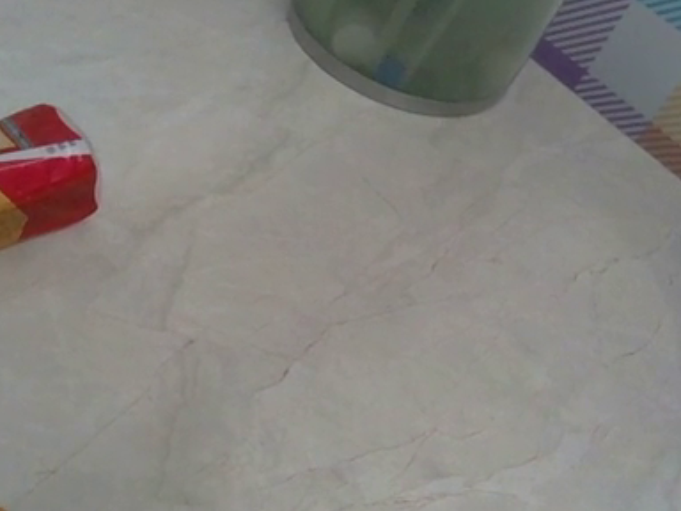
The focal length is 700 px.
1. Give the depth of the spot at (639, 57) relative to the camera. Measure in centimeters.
70.7 cm
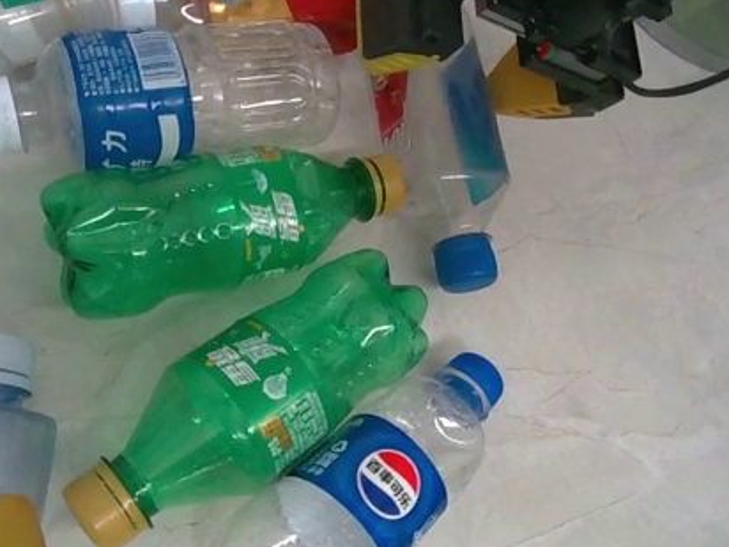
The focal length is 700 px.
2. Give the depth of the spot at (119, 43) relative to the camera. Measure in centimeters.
28.9 cm
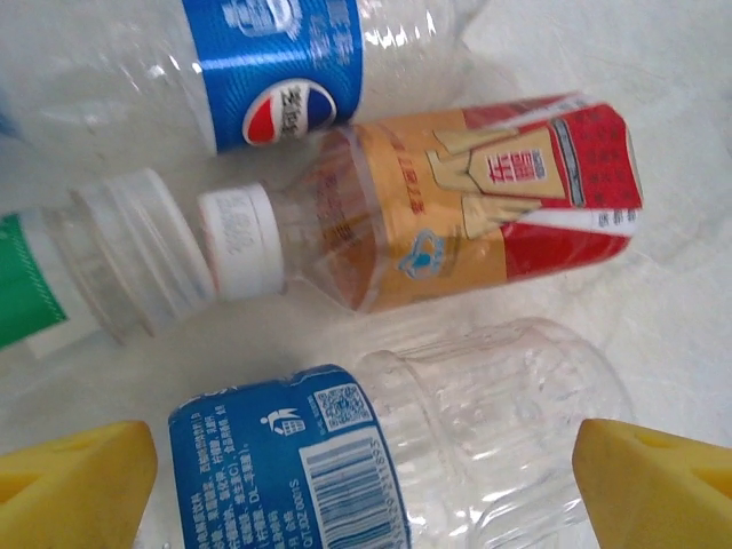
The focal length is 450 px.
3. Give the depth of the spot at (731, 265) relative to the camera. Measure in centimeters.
24.1 cm
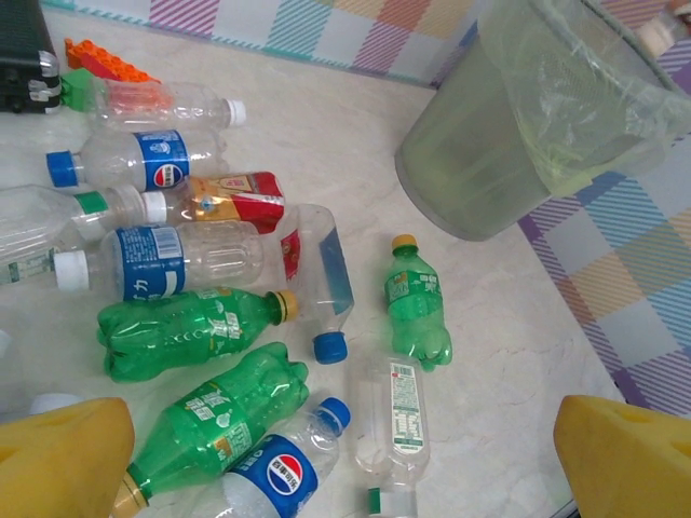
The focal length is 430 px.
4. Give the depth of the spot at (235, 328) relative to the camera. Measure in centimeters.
33.9 cm
